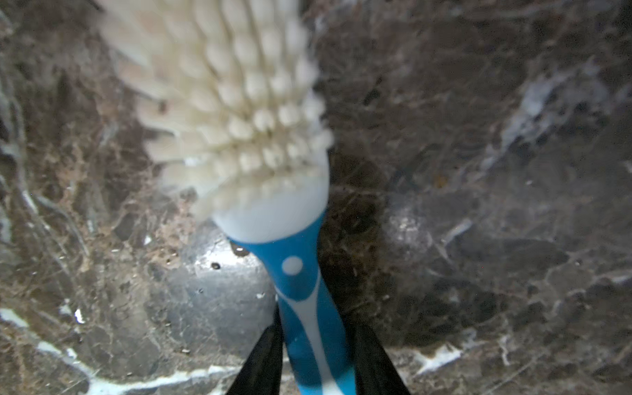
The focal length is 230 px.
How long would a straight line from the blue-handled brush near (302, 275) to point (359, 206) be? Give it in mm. Around 28 millimeters
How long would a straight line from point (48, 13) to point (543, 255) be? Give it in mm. Around 171 millimeters
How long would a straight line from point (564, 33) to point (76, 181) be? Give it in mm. Around 156 millimeters
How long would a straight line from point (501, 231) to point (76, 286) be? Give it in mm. Around 165 millimeters
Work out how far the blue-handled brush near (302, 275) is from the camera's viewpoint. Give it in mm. Around 72 millimeters
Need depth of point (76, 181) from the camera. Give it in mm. Around 82 millimeters
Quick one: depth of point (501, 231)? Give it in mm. Around 79 millimeters
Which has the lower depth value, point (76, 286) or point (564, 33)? Point (564, 33)
